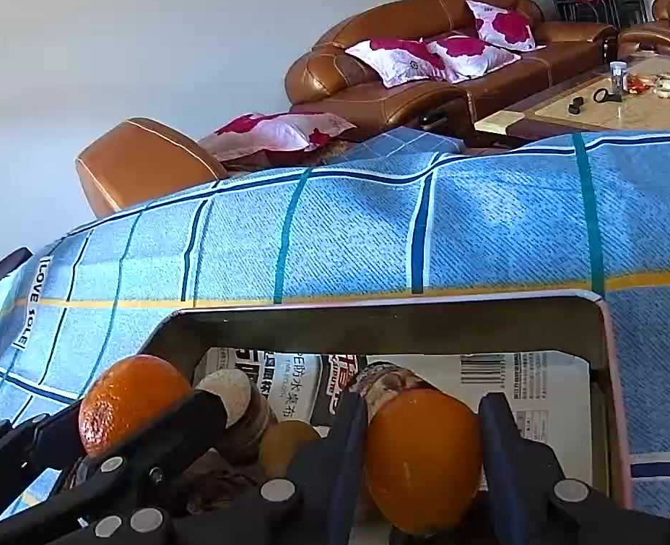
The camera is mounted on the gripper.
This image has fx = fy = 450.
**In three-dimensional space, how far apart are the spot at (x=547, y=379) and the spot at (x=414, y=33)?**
The distance is about 267.5 cm.

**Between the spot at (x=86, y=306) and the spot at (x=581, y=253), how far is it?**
The distance is about 35.3 cm.

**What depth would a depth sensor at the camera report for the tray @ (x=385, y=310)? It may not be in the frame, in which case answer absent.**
I'd estimate 17.2 cm.

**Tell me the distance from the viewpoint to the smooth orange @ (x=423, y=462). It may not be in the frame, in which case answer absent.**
9.7 cm.

